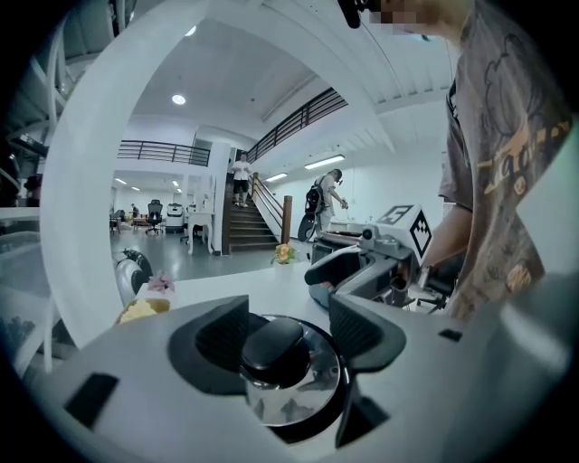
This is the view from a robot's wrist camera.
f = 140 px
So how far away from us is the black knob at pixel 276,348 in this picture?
141 millimeters
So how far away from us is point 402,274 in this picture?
150 millimeters
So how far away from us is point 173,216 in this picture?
3955 millimeters
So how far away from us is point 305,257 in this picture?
2758 millimeters
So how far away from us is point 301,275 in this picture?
607 millimeters
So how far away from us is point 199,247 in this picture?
2595 millimeters
